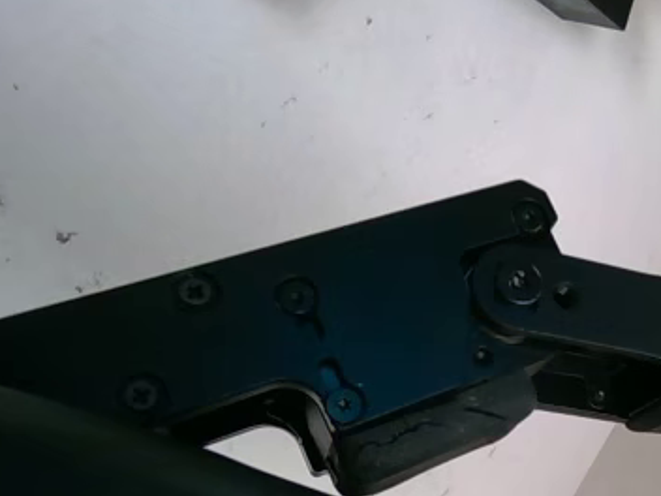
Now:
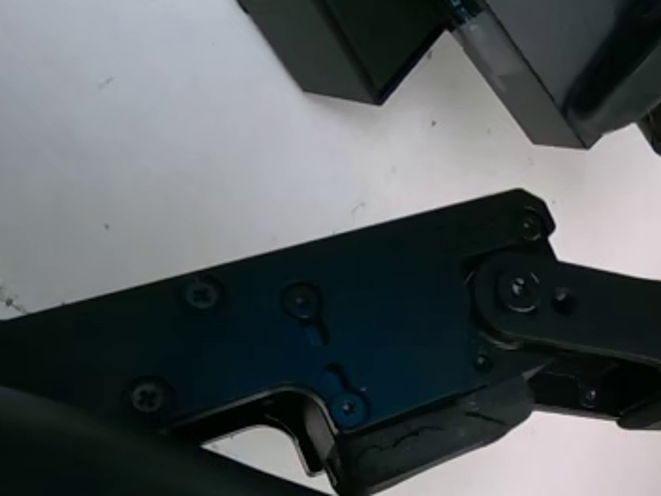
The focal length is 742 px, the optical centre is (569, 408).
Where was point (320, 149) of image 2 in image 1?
[246, 33]
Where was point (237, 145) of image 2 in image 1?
[155, 17]
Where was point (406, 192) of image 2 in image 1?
[340, 91]
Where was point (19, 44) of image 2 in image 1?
out of view
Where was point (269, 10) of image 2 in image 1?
out of view
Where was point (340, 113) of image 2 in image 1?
out of view
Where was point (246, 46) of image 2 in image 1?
out of view
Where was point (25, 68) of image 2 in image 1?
out of view
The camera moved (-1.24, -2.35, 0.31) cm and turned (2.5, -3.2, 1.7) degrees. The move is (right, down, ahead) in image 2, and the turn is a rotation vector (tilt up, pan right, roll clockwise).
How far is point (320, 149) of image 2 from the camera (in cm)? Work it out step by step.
Match in image 1: (246, 33)
Lens distortion: small
With the camera's turn undone = (246, 33) rotated by (-2.5, 3.2, -1.7) degrees = (290, 89)
Shift in y = 89 - 149 = -60 px
Pixels from centre = 89 - 408 = -319 px
Depth = (focal length · move down - pixels from centre · move ahead) / shift = (742 · (-2.35) - (-319) · 0.31) / (-60) = (-1743.7 - (-98.89)) / (-60) = -1644.81 / (-60) = 27.4 cm
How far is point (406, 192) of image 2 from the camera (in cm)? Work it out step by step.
Match in image 1: (340, 91)
Lens distortion: small
With the camera's turn undone = (340, 91) rotated by (-2.5, 3.2, -1.7) degrees = (380, 139)
Shift in y = 139 - 192 = -53 px
Pixels from centre = 139 - 408 = -269 px
Depth = (focal length · move down - pixels from centre · move ahead) / shift = (742 · (-2.35) - (-269) · 0.31) / (-53) = (-1743.7 - (-83.39)) / (-53) = -1660.31 / (-53) = 31.3 cm
